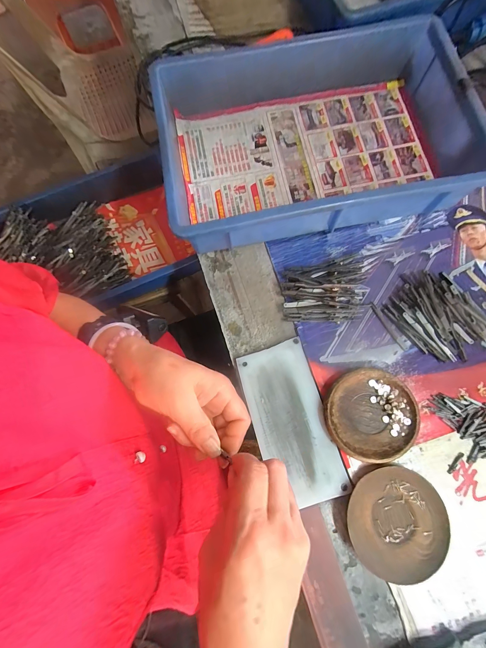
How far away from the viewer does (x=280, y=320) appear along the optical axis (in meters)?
0.380

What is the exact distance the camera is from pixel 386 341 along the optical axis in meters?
0.363

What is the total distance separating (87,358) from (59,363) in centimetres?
2.5

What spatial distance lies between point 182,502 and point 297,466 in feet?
0.532

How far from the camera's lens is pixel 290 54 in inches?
16.80

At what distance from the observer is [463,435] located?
1.054 feet

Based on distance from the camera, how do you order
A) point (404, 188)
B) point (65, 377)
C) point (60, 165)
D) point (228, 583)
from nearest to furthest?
1. point (228, 583)
2. point (65, 377)
3. point (404, 188)
4. point (60, 165)

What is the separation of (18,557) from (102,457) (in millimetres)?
68

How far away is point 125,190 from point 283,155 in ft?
1.318

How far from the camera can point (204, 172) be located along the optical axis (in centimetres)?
45.1

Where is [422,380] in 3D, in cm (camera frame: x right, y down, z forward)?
(24.3, 7.9, 34.6)

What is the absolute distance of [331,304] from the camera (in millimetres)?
367

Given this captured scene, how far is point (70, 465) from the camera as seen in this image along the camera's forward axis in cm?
17.5

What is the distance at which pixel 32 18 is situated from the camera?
0.770 meters

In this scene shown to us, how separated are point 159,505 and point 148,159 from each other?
0.658 metres

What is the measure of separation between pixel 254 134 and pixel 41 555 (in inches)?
22.16

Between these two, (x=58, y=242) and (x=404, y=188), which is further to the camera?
(x=58, y=242)

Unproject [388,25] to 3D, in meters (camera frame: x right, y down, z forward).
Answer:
(0.225, -0.453, 0.425)

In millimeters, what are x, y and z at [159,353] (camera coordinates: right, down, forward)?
(-76, 29, 247)

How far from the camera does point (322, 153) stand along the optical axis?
44.7 cm

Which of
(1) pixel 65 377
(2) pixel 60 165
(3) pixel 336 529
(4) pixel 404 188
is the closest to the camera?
(1) pixel 65 377

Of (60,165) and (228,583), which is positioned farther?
(60,165)

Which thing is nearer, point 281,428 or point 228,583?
point 228,583
